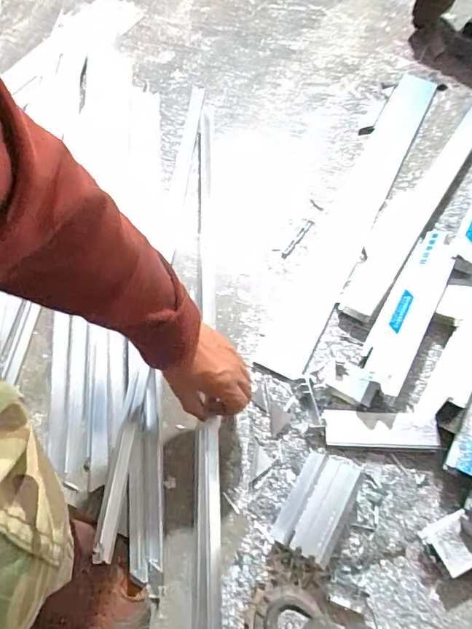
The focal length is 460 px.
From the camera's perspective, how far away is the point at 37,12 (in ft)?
3.292

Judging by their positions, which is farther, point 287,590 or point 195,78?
point 195,78

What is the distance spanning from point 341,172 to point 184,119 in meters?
0.303

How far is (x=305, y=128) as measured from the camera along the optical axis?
830 mm

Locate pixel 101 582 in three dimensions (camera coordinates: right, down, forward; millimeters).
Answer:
(-140, 280, 483)

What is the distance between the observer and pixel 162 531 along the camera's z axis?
0.526 meters

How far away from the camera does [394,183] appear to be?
76.1cm

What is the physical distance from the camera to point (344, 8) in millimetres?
959

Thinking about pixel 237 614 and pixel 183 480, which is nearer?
pixel 237 614

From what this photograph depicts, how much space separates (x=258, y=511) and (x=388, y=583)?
0.524ft

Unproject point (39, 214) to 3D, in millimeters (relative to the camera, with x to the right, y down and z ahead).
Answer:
(-123, -63, 291)

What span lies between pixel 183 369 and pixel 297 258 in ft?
1.011

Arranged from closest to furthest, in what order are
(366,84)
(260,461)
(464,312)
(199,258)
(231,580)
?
(231,580)
(260,461)
(464,312)
(199,258)
(366,84)

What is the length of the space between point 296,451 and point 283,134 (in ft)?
1.816

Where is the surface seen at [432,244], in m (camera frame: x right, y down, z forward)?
(0.272, -0.097, 0.639)

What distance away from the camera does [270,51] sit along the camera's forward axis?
0.930 m

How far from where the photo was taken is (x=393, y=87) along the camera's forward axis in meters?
0.852

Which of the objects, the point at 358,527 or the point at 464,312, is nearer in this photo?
the point at 358,527

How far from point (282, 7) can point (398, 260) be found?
65.0 centimetres

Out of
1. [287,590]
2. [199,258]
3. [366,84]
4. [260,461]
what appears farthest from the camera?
[366,84]

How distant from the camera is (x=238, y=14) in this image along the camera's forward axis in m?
0.973

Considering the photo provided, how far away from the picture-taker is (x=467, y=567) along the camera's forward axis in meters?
0.493

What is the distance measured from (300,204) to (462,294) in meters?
0.281
